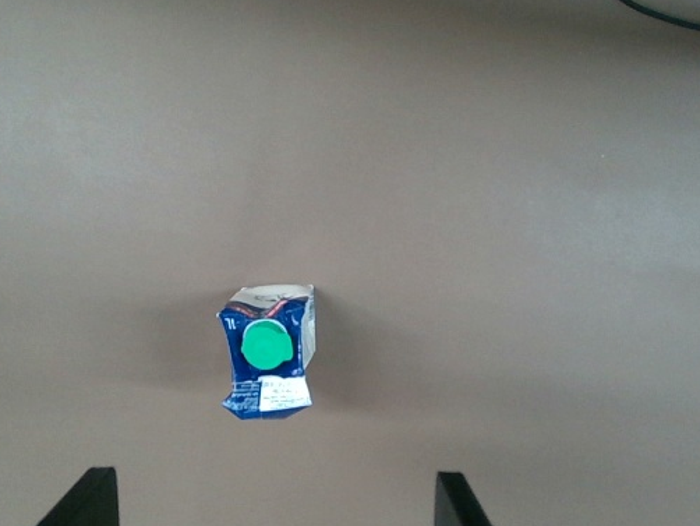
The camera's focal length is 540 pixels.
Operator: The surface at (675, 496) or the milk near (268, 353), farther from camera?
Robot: the surface at (675, 496)
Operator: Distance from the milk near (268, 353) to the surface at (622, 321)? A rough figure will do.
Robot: approximately 40 cm
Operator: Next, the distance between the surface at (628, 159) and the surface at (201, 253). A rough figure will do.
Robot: approximately 45 cm
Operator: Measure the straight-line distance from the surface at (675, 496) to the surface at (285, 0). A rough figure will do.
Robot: approximately 66 cm
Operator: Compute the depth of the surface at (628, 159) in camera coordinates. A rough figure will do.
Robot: approximately 57 cm
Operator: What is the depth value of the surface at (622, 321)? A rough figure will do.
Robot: approximately 58 cm
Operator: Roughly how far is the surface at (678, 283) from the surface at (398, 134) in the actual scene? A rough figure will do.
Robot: approximately 33 cm
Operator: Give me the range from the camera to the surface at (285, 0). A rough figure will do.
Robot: approximately 55 cm
